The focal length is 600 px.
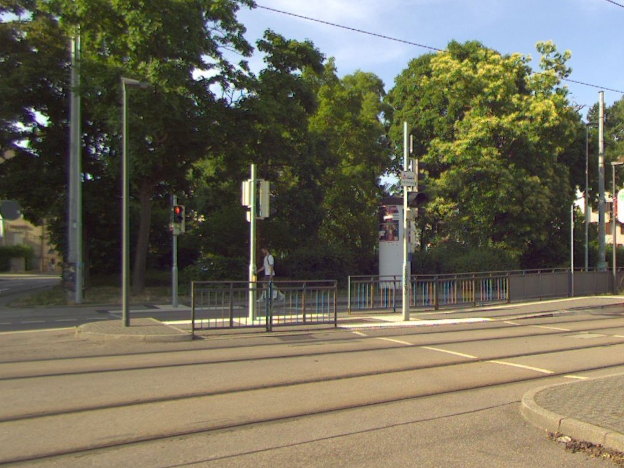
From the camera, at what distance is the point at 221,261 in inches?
915

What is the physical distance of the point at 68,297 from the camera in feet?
65.7

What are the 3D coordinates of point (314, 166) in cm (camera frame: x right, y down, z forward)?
(20, -291, 2718)

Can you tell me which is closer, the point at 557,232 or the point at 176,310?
the point at 176,310

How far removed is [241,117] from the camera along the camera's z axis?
1937 centimetres

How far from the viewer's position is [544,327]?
37.5 feet

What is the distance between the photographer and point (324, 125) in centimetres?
3168

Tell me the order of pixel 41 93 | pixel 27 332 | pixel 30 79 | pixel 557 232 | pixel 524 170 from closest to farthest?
pixel 27 332, pixel 30 79, pixel 41 93, pixel 524 170, pixel 557 232

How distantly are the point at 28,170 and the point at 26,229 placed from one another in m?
60.7

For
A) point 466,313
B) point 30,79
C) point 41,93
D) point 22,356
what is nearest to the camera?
point 22,356

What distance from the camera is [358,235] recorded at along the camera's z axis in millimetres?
35398

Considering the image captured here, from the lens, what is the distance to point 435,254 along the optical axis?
95.7 feet

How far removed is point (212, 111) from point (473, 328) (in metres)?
11.1

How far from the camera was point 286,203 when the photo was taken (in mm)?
25424

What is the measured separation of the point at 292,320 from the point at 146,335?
2994 mm

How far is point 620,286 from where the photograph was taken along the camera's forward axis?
2012 centimetres

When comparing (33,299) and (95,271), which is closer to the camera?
(33,299)

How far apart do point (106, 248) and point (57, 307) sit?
15.2 m

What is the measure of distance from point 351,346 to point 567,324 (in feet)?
17.9

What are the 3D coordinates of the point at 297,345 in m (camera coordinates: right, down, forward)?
(-0.19, 1.67, 9.40)

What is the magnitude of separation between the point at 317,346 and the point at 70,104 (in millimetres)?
15338

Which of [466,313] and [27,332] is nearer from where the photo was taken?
[27,332]

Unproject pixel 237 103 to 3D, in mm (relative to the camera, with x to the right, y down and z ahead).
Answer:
(-2370, -4131, 20461)
